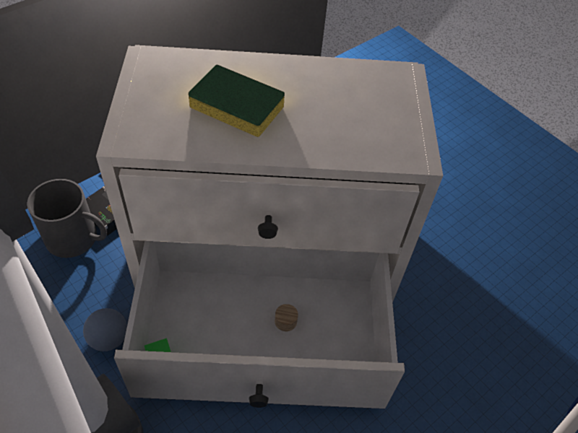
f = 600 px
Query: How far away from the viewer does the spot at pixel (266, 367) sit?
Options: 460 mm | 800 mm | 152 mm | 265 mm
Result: 800 mm
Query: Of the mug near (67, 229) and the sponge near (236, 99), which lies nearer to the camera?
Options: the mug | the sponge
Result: the sponge
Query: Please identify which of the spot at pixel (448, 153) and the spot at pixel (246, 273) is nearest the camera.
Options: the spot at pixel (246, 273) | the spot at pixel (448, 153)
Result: the spot at pixel (246, 273)
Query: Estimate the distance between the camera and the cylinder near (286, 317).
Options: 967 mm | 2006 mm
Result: 967 mm
